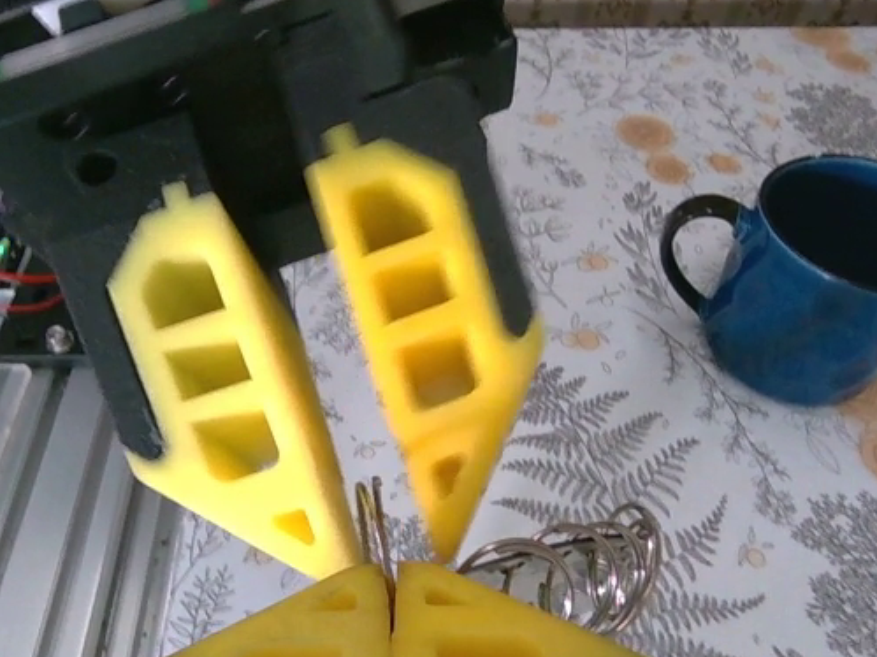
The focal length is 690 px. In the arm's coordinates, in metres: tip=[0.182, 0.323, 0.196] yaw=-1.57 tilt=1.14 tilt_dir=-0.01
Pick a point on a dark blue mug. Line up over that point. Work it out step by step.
Dark blue mug: at (826, 290)
Going straight down, the gripper lands: below the image
Offset right in the image ≈ 0.178 m
Offset up in the image ≈ 0.153 m
Image right, in the arm's axes = (cos(yaw), sin(yaw)) = (cos(-1.57), sin(-1.57)) = (0.001, -1.000)
Image up, in the arm's axes = (-sin(yaw), cos(yaw)) = (1.000, 0.001)
Move = offset right · image right + offset up · image up = 0.178 · (0.001, -1.000) + 0.153 · (1.000, 0.001) = (0.153, -0.178) m
New position = tip + move = (0.182, 0.323) + (0.153, -0.178) = (0.335, 0.145) m
Distance to move = √(0.153² + (-0.178)²) = 0.235 m
Lined up before the move (within 0.02 m)? 0.235 ≥ 0.02, so no
